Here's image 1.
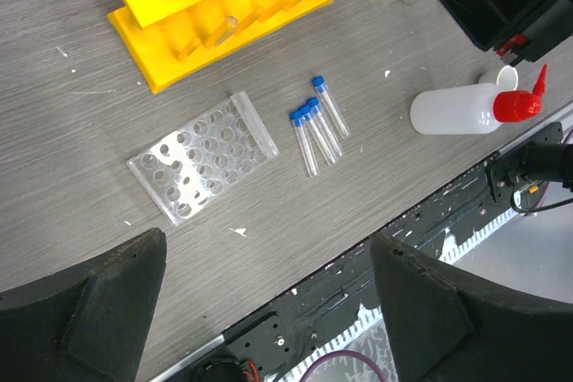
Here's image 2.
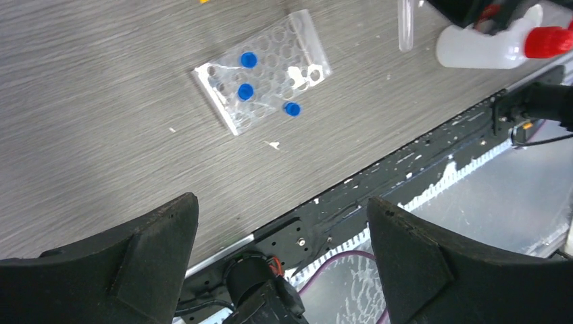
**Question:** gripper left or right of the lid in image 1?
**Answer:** left

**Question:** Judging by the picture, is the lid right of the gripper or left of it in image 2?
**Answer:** right

